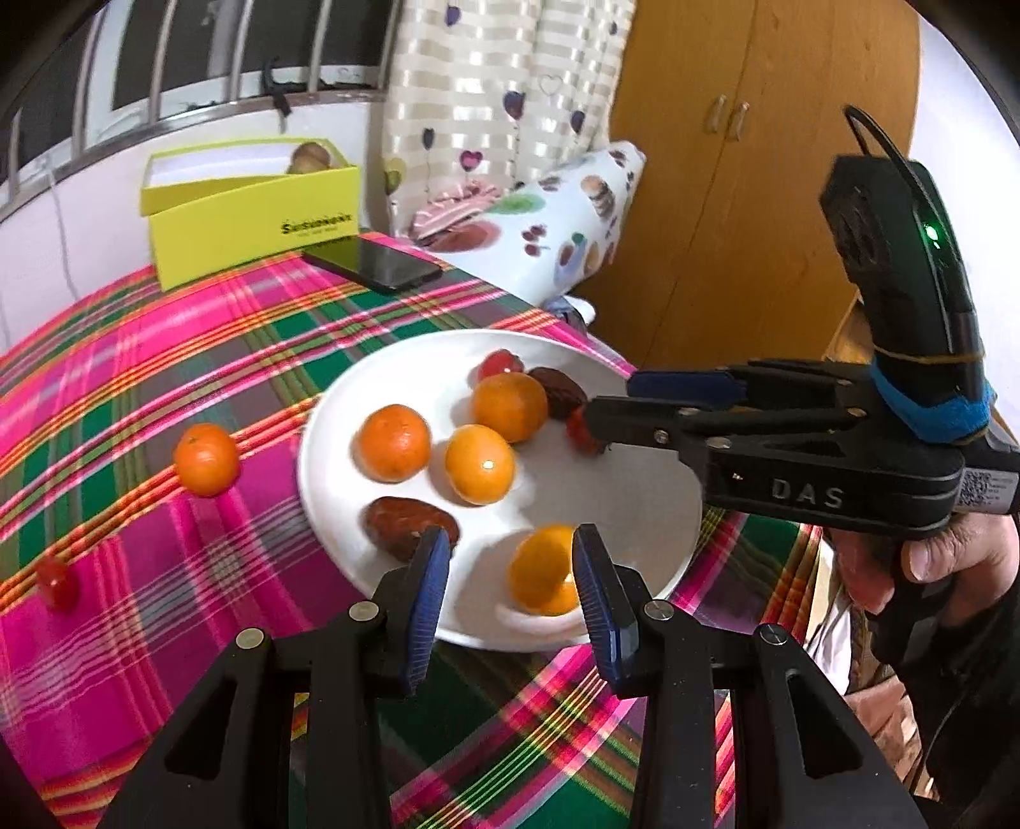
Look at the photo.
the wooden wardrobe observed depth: 0.714 meters
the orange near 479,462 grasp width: 0.034 meters
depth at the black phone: 0.340 meters
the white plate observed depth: 0.197 meters
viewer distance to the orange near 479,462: 0.164 meters
